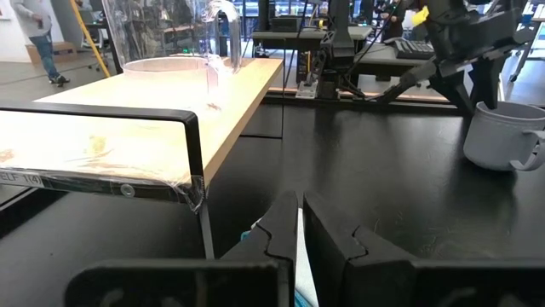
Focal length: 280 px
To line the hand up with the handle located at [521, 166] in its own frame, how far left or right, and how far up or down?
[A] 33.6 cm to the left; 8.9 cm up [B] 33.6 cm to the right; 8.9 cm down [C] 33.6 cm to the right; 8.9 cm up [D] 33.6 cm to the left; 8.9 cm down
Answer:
[B] 33.6 cm to the right; 8.9 cm down
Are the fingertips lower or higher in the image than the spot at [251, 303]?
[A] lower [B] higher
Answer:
[B] higher
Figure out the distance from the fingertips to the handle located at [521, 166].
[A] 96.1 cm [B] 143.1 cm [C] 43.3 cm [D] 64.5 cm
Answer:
[C] 43.3 cm
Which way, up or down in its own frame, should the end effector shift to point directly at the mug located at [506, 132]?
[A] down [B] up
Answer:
[A] down
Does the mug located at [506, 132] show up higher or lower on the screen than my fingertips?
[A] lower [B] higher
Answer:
[B] higher
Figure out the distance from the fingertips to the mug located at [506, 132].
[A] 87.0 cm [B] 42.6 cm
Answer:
[B] 42.6 cm
